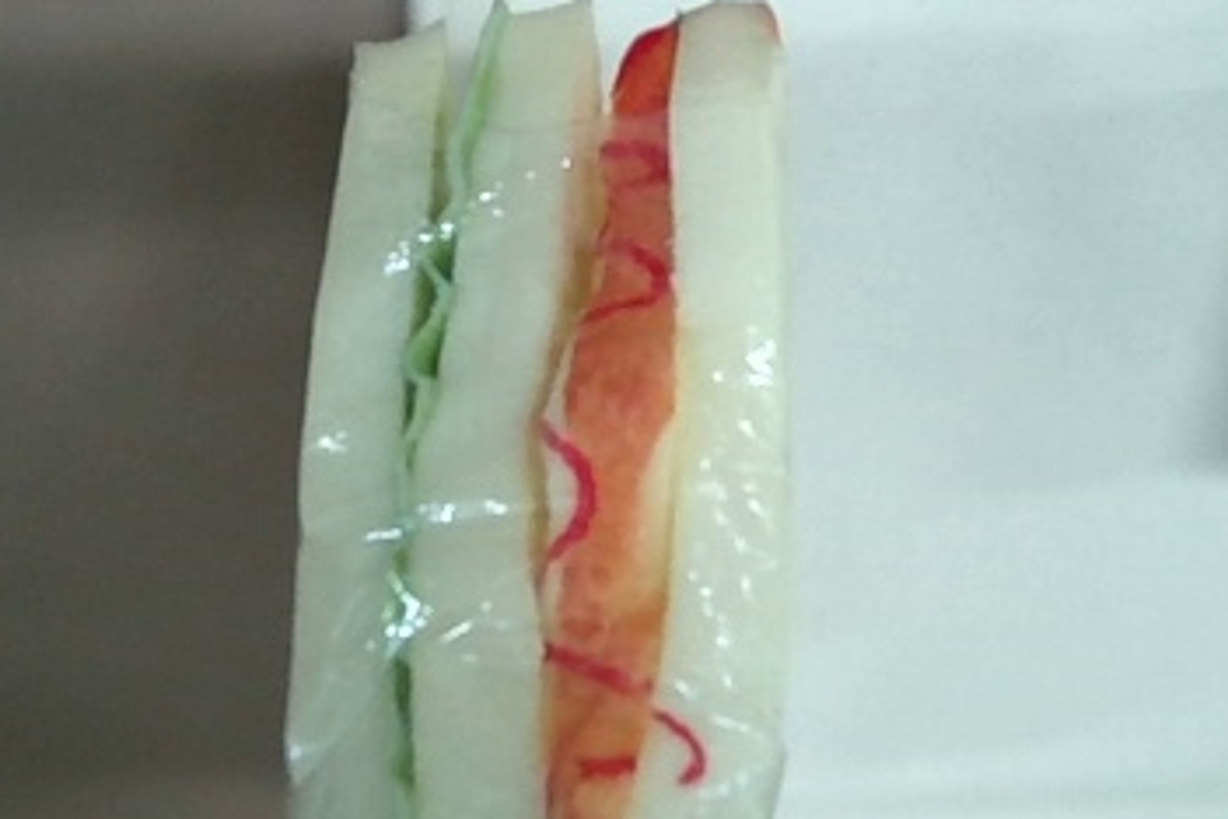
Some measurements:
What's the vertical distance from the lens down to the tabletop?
It's 0.257 metres up.

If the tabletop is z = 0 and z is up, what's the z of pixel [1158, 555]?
It's 0.000 metres up.

